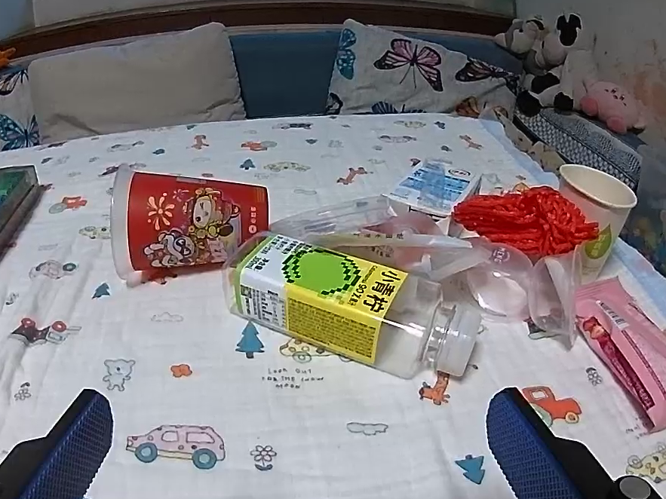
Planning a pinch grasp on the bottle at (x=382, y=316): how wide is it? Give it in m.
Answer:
~0.061 metres.
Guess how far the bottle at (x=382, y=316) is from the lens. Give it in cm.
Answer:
~25.6 centimetres.
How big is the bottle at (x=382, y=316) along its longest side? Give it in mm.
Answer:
~157 millimetres.
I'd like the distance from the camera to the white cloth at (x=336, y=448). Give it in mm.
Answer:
~233 millimetres.
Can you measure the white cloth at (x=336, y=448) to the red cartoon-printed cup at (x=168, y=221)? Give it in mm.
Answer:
~193 millimetres.
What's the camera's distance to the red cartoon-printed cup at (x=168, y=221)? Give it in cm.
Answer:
~32.4 centimetres.
